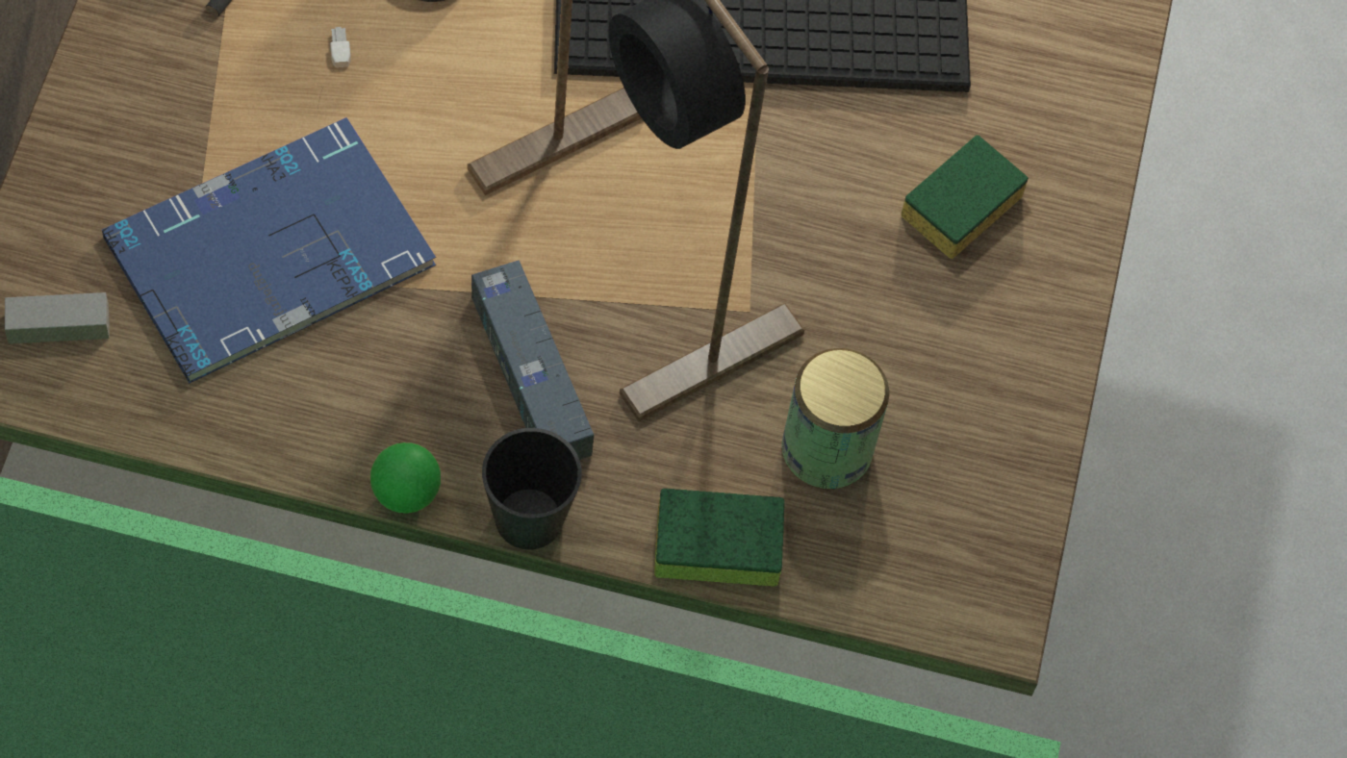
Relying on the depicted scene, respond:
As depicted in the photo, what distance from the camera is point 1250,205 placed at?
336.0cm

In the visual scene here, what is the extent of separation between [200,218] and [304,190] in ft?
0.291

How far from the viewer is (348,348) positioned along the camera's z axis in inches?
96.68

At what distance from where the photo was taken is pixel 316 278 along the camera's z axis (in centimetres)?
246.7

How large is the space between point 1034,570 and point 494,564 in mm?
839

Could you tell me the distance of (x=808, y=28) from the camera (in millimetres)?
2613

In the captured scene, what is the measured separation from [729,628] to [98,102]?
905 mm

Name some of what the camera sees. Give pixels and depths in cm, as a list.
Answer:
- can (834,417): 233.3 cm
- block (57,317): 242.3 cm

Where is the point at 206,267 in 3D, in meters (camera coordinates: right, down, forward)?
(-0.381, -0.091, 2.465)

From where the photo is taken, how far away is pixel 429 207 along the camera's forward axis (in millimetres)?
2521

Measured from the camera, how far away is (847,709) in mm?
2185

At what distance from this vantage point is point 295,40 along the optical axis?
258.8 centimetres

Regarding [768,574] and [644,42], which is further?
[768,574]

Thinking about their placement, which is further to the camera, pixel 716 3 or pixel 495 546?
pixel 495 546

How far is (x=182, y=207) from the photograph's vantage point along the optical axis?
248.9 cm

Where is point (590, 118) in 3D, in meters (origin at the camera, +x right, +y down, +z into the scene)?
(-0.070, -0.220, 2.558)

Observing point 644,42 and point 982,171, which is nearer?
point 644,42

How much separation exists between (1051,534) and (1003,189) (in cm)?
30.4
